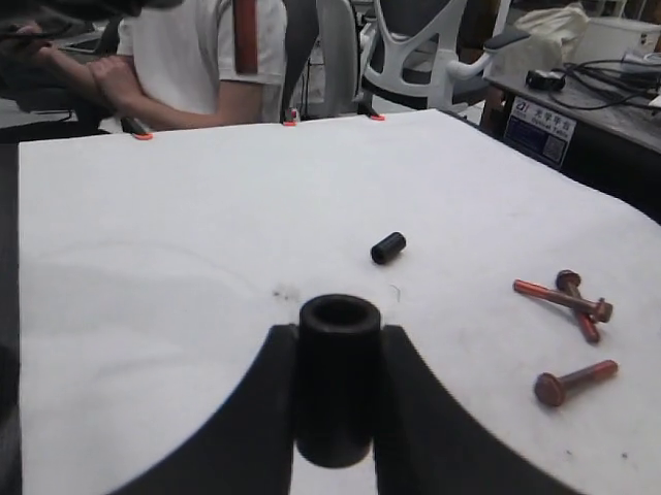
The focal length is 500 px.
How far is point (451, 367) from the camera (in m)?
0.338
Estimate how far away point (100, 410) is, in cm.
28.5
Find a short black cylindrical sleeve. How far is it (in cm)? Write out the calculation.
Pixel: (336, 375)
Edge pixels: (331, 468), (342, 294)
Size in pixels = sqrt((342 - 331)**2 + (468 - 294)**2) = 174 px
Real size ~ 3.8 cm
Depth = focal length * real size / size in pixels = 500 * 3.8 / 174 = 10.9 cm
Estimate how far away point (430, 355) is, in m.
0.345
